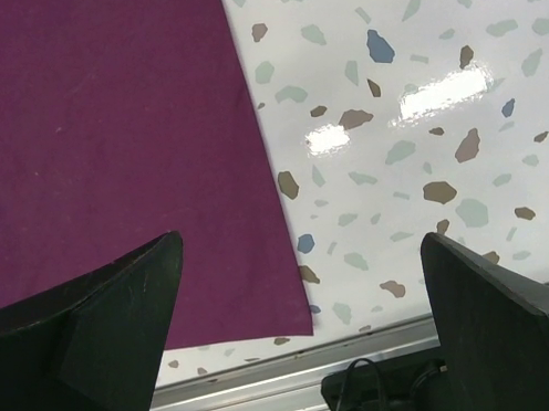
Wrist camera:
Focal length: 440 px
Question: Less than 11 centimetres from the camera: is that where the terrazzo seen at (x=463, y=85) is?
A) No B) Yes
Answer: A) No

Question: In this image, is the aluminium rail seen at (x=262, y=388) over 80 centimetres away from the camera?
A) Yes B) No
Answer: B) No

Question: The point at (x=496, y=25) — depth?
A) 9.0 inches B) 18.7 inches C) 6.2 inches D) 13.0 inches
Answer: A) 9.0 inches

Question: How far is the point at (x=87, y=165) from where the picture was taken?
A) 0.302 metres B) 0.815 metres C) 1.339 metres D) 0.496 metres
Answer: A) 0.302 metres

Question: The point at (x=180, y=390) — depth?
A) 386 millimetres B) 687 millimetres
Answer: A) 386 millimetres

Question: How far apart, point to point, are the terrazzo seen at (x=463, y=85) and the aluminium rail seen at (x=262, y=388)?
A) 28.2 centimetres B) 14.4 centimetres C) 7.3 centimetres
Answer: A) 28.2 centimetres

